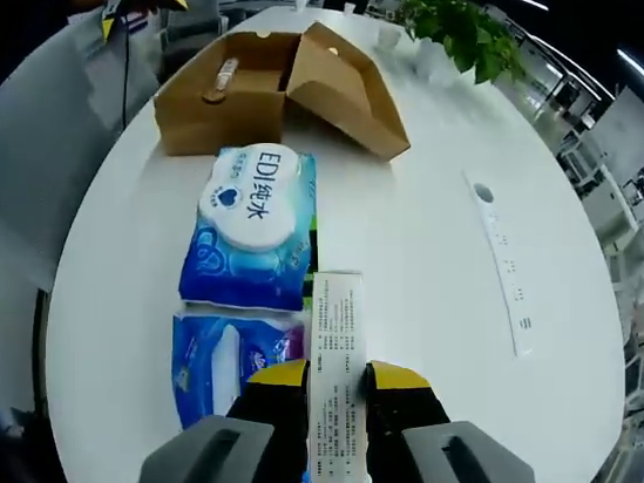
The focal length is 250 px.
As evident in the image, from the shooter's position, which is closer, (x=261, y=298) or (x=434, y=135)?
(x=261, y=298)

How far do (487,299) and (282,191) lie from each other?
0.256 m

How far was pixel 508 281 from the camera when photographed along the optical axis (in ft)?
0.851

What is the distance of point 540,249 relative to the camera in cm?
30.5

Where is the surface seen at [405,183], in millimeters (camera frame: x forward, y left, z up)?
(305, -108, 77)

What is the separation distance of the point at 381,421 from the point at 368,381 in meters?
0.034

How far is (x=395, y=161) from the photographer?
1.063ft

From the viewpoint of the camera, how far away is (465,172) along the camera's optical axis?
34.9 centimetres

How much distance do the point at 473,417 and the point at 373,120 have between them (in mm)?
337

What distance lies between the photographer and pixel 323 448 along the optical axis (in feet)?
0.277

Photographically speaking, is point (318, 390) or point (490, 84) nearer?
point (318, 390)

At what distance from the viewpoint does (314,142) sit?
31.4 centimetres

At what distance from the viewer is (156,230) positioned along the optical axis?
0.720 ft

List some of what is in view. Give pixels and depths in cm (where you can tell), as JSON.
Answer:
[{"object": "opened shoe box", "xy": [275, 89]}, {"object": "slim white carton", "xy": [337, 398], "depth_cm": 9.5}, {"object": "table", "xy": [445, 263], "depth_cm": 25.5}]

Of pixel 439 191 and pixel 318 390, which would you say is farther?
pixel 439 191

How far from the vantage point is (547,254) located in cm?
30.4

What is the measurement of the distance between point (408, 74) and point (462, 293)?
0.605m

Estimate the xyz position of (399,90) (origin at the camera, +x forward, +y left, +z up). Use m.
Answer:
(0.457, -0.165, 0.337)
